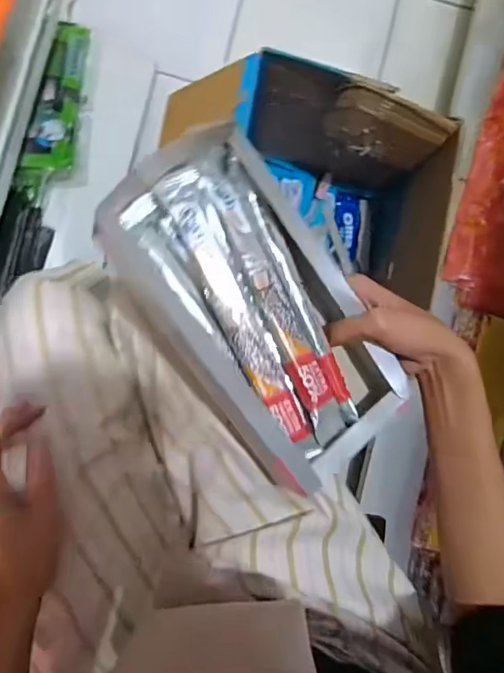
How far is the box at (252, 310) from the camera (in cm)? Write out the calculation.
Edges: (143, 159), (355, 455)
Actual span ~ 26.9 cm
Span in pixels = sqrt((355 - 143)**2 + (455 - 159)**2) = 364 px
Focal length ~ 510 px
Depth = focal length * actual span / span in pixels = 510 * 26.9 / 364 = 37.7 cm
